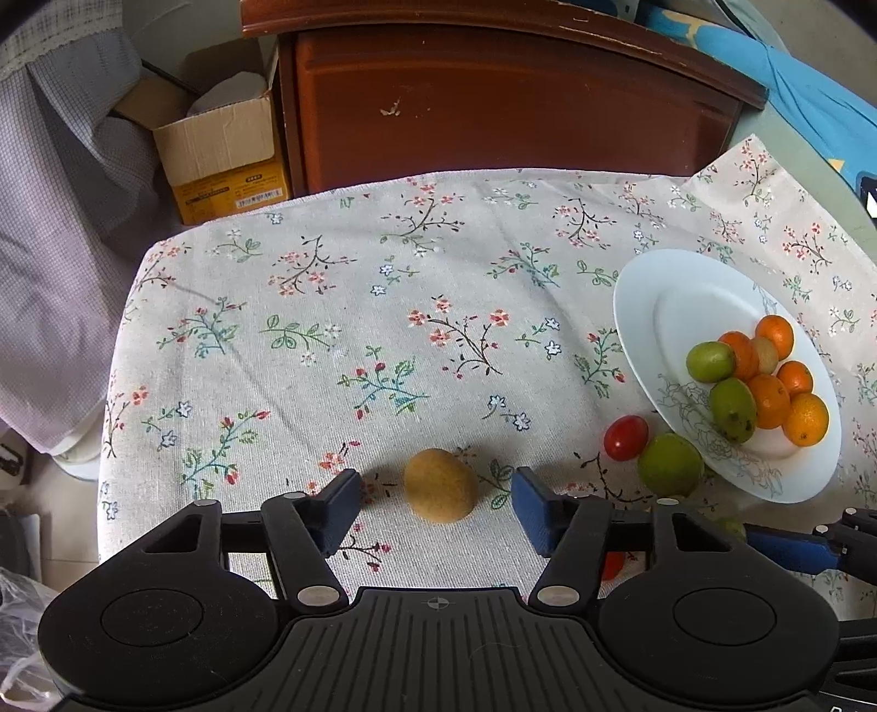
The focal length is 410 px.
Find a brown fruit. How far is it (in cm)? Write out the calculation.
Position in the image: (441, 484)
Endpoints: (403, 486), (478, 486)
Size in the image = 478 - 403 = 75 px
Physical size ≈ 2.9 cm
Depth = focal length * physical size / size in the image = 410 * 2.9 / 75 = 15.9 cm
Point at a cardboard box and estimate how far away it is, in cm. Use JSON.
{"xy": [219, 148], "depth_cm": 31.8}
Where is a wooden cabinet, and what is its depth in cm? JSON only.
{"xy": [493, 98], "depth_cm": 25.5}
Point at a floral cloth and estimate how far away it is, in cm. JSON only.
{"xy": [329, 328], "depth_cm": 21.7}
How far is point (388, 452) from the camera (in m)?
0.180
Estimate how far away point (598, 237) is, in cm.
28.8
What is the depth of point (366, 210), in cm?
27.8
